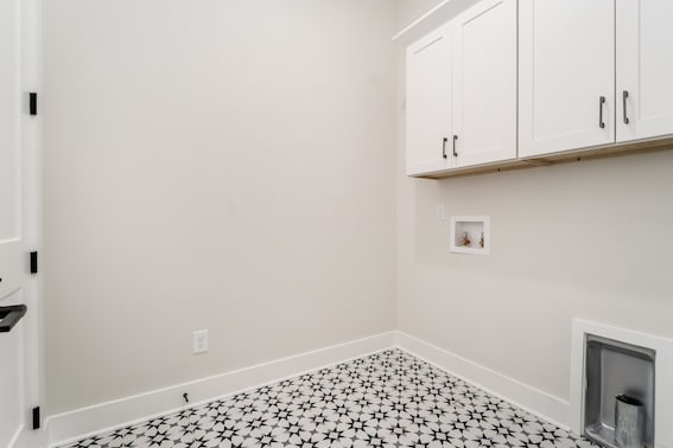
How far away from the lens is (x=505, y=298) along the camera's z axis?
207 cm

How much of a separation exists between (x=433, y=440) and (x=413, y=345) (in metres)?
1.07

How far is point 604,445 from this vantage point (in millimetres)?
1591

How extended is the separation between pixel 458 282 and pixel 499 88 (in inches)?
50.5

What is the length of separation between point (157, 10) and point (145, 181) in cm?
97

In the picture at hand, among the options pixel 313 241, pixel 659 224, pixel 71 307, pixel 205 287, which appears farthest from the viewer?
pixel 313 241

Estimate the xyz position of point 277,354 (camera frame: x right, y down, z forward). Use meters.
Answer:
(-0.40, 0.90, 2.31)

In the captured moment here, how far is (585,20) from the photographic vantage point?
4.68 feet

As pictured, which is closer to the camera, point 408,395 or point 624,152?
point 624,152

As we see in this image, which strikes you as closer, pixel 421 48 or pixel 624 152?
pixel 624 152

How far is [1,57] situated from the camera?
3.78ft

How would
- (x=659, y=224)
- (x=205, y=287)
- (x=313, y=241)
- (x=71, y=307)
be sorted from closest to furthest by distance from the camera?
(x=659, y=224)
(x=71, y=307)
(x=205, y=287)
(x=313, y=241)

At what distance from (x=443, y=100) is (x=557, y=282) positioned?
49.6 inches

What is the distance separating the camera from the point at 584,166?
5.55ft

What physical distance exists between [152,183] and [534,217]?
2179mm

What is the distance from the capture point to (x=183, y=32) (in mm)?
1957

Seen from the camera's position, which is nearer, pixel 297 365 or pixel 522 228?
pixel 522 228

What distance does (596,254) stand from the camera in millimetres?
1652

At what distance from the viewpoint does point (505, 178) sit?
81.3 inches

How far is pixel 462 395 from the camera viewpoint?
6.81 feet

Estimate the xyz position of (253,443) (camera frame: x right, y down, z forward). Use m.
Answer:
(-0.40, 1.07, 1.64)

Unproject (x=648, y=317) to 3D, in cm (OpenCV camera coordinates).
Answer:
(140, 42, 149)

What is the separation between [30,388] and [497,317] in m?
2.41
